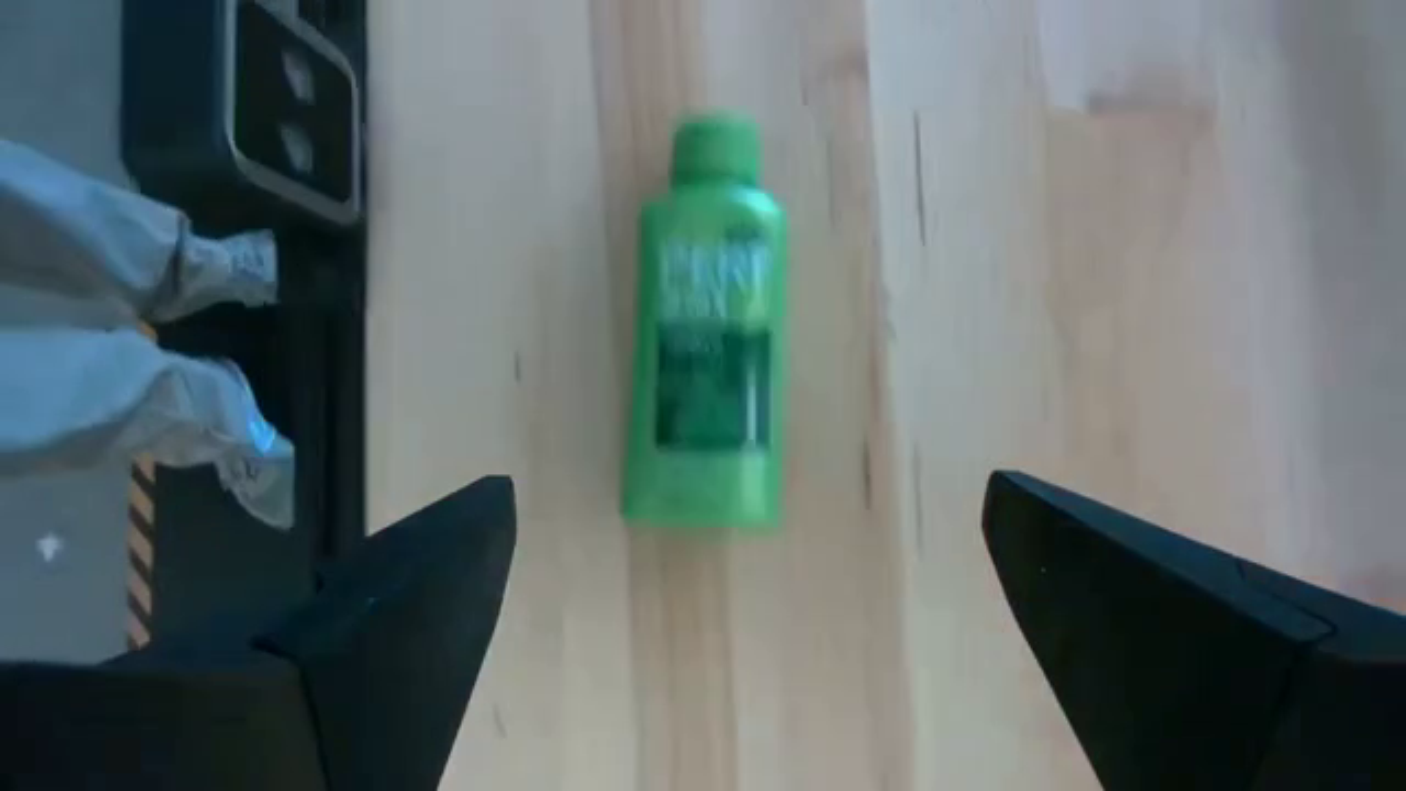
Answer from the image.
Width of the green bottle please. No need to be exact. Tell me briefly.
Around 0.03 meters across.
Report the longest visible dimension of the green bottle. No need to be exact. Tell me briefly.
0.10 meters, roughly.
